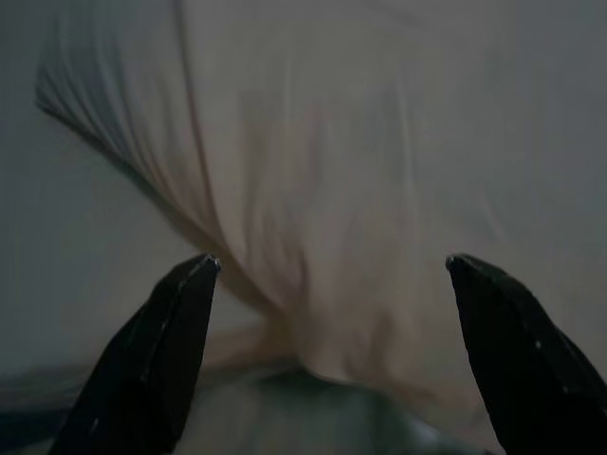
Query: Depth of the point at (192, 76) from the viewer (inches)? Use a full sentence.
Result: The distance from the camera to the point at (192, 76) is 10.4 in.
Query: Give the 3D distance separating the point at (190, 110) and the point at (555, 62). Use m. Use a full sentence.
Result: The actual distance between the point at (190, 110) and the point at (555, 62) is close to 0.221 m.
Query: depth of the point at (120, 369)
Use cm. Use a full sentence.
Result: From the viewpoint of this photo, the point at (120, 369) is 6.7 cm away.
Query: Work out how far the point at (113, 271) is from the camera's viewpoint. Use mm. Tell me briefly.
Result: The point at (113, 271) sits 340 mm from the camera.
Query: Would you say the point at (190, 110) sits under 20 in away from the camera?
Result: Yep
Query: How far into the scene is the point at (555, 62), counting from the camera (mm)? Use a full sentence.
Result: From the viewpoint of this photo, the point at (555, 62) is 208 mm away.
